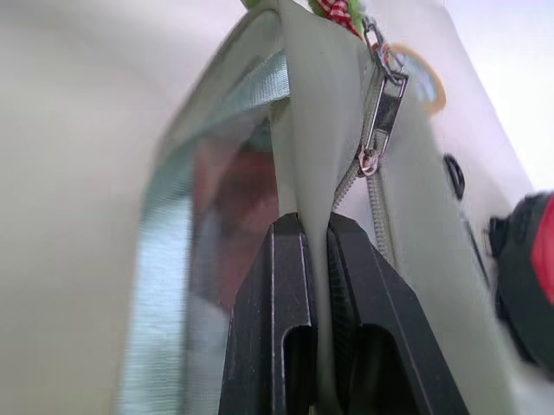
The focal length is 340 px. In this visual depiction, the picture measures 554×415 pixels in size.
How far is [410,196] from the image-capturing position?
111 millimetres

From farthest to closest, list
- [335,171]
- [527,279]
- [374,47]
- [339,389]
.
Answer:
[527,279], [374,47], [335,171], [339,389]

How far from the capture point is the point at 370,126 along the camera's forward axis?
0.115 metres

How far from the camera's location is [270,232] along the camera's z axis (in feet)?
0.254

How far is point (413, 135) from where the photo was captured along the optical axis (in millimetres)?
123

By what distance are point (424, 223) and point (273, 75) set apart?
6.6 cm

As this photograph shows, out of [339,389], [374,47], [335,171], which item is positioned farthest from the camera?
[374,47]

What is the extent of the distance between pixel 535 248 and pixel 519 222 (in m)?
0.052

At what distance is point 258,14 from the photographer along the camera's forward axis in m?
0.119

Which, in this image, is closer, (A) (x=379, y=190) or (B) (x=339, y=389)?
(B) (x=339, y=389)

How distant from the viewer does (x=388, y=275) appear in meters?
0.067

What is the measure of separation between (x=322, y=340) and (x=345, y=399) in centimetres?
1.1

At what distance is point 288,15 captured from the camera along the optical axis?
0.350 feet

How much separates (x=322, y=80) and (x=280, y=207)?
1.60 inches

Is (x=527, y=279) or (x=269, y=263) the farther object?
(x=527, y=279)

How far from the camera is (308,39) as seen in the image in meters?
0.106

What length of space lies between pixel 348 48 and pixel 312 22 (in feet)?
0.051

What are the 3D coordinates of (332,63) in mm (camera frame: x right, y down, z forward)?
(19, -45, 108)

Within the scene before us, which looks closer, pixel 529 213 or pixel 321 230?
pixel 321 230

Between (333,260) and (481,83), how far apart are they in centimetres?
70.4

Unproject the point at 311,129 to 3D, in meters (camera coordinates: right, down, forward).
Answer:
(0.010, -0.021, 0.093)

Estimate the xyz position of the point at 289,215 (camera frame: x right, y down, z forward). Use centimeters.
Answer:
(0.4, 0.2, 8.5)

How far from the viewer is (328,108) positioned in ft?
0.323
